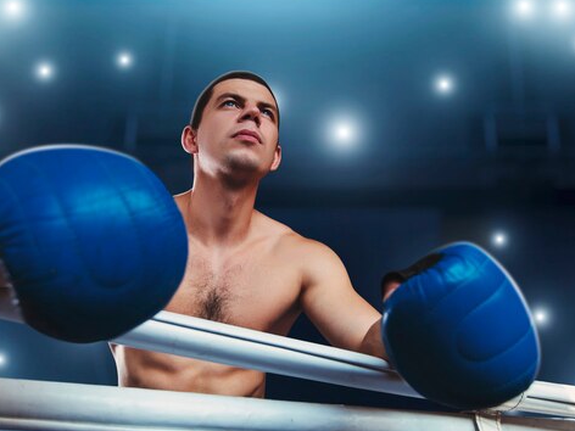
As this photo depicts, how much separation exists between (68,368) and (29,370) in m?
0.16

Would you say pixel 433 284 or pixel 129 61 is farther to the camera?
pixel 129 61

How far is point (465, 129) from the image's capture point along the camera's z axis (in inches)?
109

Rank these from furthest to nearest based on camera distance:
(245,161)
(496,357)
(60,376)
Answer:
(60,376) → (245,161) → (496,357)

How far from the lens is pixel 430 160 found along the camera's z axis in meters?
2.71

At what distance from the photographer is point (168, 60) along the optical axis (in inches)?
112

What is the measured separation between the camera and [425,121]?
2809mm

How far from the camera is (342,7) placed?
283 cm

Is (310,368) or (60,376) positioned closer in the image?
(310,368)

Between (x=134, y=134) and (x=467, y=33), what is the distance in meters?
1.58

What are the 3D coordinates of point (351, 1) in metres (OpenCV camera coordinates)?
(0.29, -0.98, 2.82)

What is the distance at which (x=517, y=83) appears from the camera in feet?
9.29

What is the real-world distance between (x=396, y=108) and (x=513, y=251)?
0.82m

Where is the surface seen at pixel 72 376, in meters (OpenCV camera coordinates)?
(-0.94, 0.71, 2.62)

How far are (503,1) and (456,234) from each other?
42.5 inches

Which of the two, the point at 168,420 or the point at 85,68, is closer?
the point at 168,420

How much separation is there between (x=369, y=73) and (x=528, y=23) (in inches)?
29.2

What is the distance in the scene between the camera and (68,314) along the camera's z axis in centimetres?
53

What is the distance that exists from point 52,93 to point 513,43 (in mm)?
2119

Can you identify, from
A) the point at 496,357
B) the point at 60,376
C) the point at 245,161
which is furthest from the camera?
the point at 60,376

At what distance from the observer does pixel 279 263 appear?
1273 millimetres

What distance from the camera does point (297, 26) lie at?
9.40 feet

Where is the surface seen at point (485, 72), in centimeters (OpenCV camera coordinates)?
(90, -65, 284)
